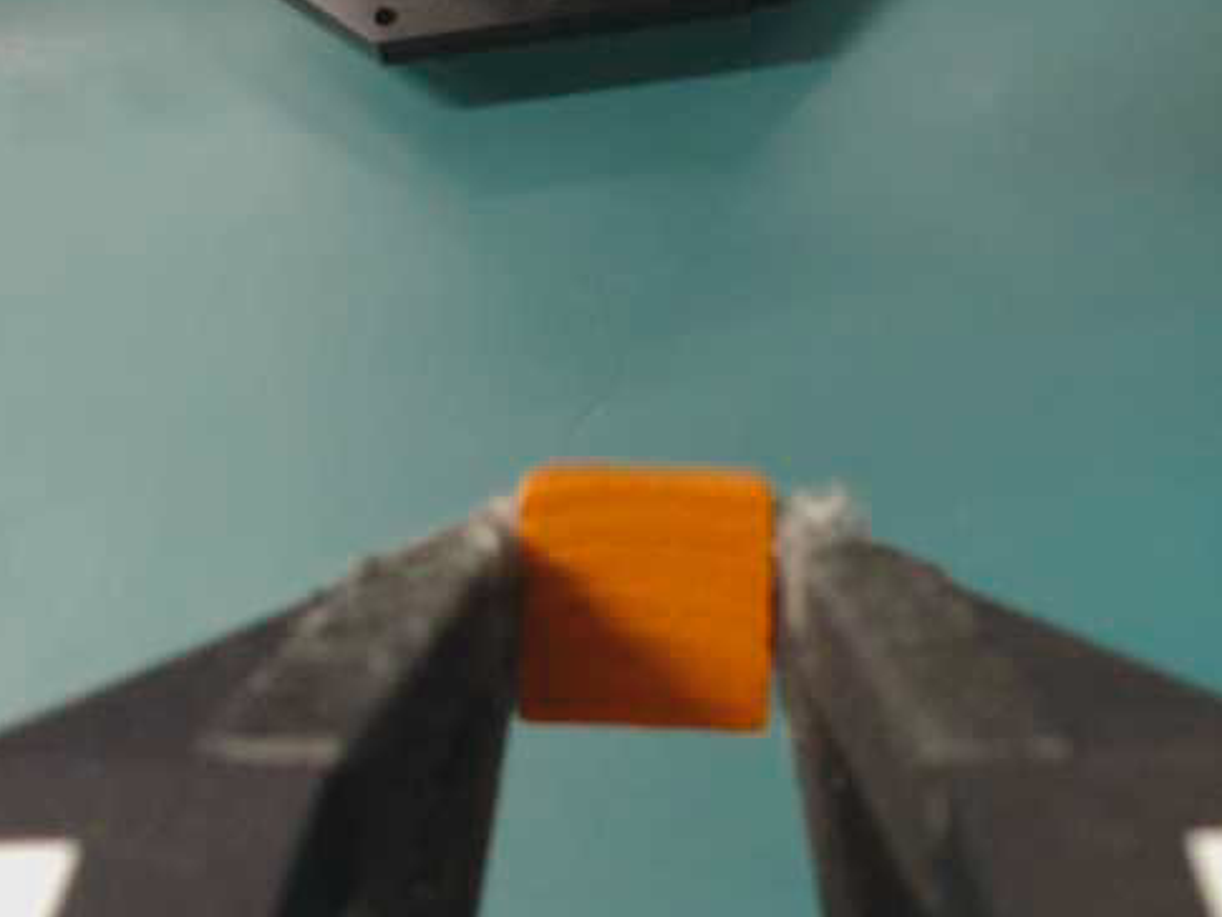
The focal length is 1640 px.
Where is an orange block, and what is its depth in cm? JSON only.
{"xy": [646, 558], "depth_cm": 14.4}
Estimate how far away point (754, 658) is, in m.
0.145
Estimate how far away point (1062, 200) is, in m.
0.325
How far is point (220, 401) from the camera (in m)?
0.320
